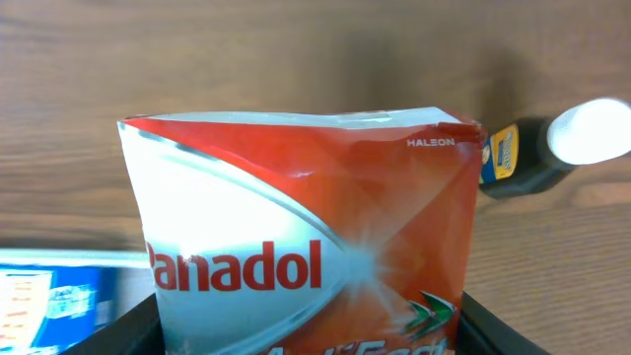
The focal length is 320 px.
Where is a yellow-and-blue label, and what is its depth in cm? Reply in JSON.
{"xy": [500, 148], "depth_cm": 22.2}
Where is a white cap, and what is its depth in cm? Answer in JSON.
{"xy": [590, 131], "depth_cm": 15.6}
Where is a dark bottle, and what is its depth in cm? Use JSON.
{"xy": [537, 149], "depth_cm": 18.7}
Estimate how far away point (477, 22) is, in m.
0.287
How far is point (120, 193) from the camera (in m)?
0.279
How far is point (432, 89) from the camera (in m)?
0.279
